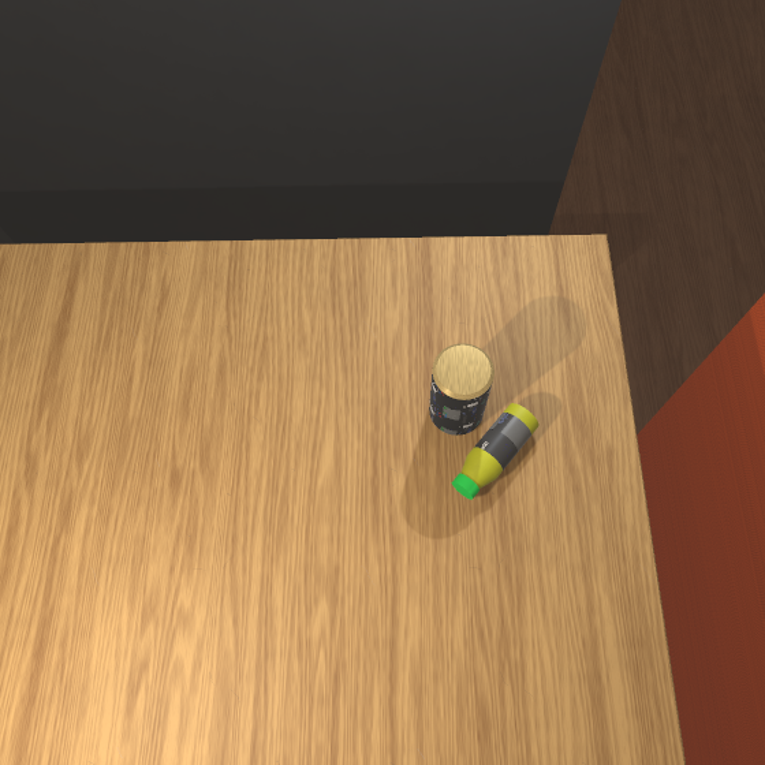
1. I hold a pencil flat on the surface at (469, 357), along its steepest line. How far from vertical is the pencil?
90 deg
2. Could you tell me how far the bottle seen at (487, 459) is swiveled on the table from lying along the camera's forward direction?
44 deg
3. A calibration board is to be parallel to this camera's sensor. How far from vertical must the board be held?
66 deg
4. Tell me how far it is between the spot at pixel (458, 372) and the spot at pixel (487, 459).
0.113 metres
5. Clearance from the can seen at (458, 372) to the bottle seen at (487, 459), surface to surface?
0.015 metres
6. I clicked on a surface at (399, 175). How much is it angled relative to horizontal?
90 deg
